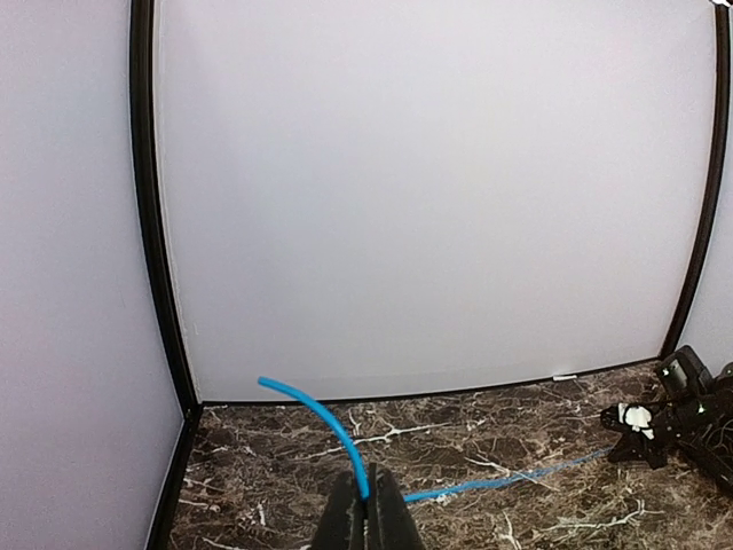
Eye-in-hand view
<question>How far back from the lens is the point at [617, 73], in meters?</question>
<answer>It's 0.572 m away.</answer>
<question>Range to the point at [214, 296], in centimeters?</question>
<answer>It's 65.1 cm away.</answer>
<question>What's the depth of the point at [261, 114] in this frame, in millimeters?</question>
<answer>Depth: 549 mm.</answer>
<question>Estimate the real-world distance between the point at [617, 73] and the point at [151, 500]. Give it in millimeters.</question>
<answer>Approximately 1112 mm.</answer>
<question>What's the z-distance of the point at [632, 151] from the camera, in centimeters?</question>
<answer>The point at [632, 151] sits about 63.6 cm away.</answer>
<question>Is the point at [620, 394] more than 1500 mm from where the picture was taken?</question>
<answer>no</answer>
